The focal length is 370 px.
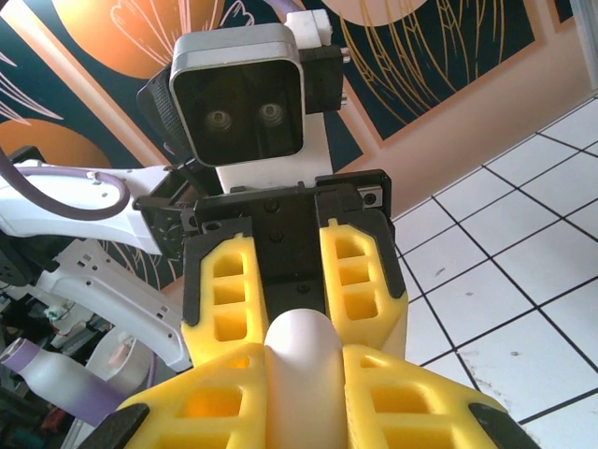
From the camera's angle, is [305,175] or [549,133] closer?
[305,175]

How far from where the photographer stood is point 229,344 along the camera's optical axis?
4.54 inches

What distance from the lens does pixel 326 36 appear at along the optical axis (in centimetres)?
13.1

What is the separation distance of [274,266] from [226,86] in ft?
0.27

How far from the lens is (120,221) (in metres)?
0.29

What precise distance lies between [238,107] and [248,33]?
0.02 m

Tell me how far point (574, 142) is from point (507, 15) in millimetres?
247

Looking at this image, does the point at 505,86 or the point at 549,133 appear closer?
the point at 549,133

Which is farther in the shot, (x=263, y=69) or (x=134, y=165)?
(x=134, y=165)

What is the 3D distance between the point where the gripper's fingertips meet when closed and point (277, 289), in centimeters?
8.5

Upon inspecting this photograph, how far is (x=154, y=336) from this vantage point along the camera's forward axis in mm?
442

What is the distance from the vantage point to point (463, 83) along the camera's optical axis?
663mm

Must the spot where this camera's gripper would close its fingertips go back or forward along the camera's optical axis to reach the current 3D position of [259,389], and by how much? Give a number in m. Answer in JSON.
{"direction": "back", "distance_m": 0.025}

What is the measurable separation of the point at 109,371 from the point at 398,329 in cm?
94.1

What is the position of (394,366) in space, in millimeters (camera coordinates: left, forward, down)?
(-20, 76, 28)

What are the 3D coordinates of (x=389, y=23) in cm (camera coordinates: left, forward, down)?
(-15.1, 61.2, -34.1)

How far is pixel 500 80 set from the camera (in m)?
0.66

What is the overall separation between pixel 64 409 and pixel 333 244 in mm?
738

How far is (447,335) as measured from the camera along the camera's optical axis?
44.9 centimetres

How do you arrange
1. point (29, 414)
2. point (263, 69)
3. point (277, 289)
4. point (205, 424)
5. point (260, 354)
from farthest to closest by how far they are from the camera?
point (29, 414), point (277, 289), point (263, 69), point (260, 354), point (205, 424)

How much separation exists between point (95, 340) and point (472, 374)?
4.450ft

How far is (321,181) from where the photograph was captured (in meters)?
0.17

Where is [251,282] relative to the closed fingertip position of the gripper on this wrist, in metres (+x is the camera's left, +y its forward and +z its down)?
(0.019, 0.038, -0.015)

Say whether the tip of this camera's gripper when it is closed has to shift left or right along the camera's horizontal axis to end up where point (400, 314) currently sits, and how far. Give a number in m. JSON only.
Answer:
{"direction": "right", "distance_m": 0.030}

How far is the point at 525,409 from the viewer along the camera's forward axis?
0.34m

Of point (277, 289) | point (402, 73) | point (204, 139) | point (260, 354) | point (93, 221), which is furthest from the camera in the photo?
point (402, 73)

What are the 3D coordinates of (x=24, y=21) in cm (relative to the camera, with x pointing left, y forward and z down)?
(42.7, 57.1, -32.3)
